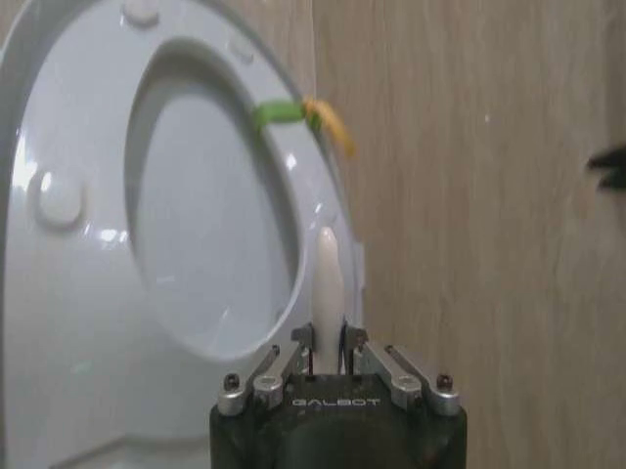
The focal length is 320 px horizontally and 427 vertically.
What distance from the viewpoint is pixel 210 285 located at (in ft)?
1.318

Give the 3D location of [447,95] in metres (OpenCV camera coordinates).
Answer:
(0.282, -0.224, 0.660)

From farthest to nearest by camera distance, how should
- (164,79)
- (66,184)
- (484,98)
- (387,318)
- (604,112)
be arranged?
(387,318) > (484,98) > (604,112) > (164,79) > (66,184)

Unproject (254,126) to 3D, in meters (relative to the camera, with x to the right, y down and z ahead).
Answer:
(-0.086, -0.121, 0.459)

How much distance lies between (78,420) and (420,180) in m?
0.660

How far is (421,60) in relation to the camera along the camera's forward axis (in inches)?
27.77

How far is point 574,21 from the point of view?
0.499m

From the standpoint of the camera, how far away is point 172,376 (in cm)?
30.1

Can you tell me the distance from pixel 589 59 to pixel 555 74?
0.043m

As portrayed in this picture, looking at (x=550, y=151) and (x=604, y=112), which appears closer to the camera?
(x=604, y=112)

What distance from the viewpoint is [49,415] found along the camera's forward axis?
250 mm

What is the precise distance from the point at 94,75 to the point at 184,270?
0.598 feet

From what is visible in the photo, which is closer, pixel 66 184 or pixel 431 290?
pixel 66 184

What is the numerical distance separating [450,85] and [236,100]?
45.2 cm

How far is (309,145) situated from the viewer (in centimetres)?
48.8

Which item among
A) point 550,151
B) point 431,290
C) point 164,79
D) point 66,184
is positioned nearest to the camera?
point 66,184

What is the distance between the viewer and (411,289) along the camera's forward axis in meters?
0.728

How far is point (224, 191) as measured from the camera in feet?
1.435

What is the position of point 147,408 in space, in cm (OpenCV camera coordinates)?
(-15.3, 11.9, 28.9)

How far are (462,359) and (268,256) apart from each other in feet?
1.452

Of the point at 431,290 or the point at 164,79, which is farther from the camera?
the point at 431,290

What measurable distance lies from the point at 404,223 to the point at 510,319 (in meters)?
0.264

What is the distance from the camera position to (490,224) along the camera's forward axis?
59.6 cm
